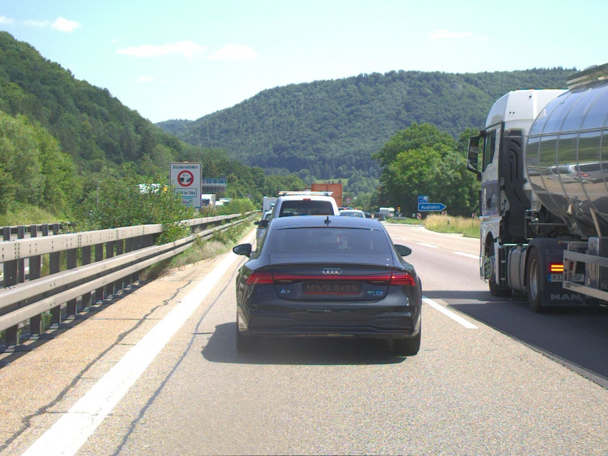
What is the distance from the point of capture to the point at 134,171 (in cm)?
2862

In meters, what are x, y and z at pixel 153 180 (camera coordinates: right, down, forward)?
(-3.40, -1.06, 29.36)

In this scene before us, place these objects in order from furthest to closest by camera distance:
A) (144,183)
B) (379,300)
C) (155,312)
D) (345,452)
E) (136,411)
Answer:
1. (144,183)
2. (155,312)
3. (379,300)
4. (136,411)
5. (345,452)

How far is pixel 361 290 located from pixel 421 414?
2766 mm

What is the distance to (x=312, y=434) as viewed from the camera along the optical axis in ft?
28.7

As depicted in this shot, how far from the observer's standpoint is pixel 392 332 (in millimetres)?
12042

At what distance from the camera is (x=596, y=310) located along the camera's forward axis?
18.0 m

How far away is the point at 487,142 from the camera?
75.8 feet

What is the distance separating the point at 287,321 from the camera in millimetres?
12046

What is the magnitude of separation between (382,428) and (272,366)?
3.51 m

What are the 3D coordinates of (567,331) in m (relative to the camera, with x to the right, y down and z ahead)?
(3.31, 1.29, 16.32)

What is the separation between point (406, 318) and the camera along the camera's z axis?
1220 cm

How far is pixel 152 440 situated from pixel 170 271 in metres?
19.2

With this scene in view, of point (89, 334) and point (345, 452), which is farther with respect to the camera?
point (89, 334)

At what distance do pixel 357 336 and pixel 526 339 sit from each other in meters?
3.91

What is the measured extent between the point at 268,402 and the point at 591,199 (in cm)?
906

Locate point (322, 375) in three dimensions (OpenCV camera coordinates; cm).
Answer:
(16, 131, 1165)

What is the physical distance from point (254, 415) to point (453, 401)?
176 cm

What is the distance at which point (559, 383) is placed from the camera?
11.3m

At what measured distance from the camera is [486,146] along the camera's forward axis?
76.1 feet

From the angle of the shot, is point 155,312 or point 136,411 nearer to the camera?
point 136,411

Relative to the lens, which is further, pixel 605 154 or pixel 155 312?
pixel 155 312

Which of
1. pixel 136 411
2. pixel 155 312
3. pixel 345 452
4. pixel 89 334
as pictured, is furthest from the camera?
pixel 155 312
